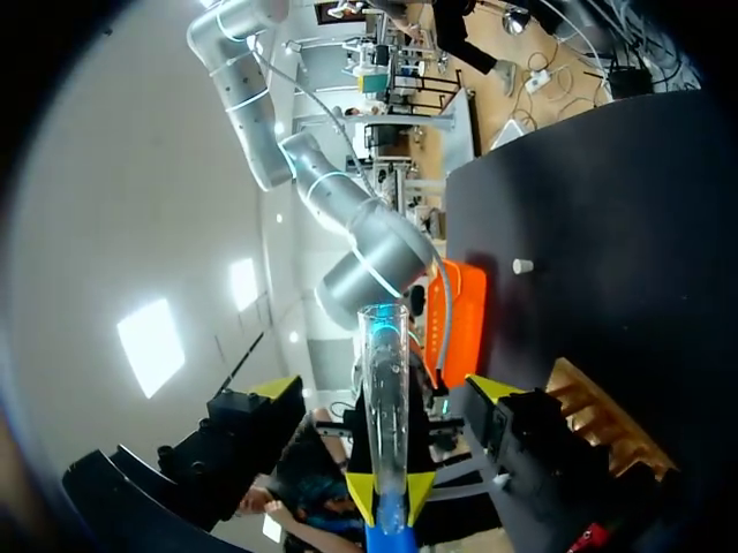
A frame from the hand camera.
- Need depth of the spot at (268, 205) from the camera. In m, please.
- 3.59 meters
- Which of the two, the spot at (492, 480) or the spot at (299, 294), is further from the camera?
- the spot at (299, 294)
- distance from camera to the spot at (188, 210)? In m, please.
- 1.72 meters
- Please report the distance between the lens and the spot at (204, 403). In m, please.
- 1.74 meters
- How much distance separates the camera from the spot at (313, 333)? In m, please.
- 5.68 meters
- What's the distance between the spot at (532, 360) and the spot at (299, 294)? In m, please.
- 5.48 meters
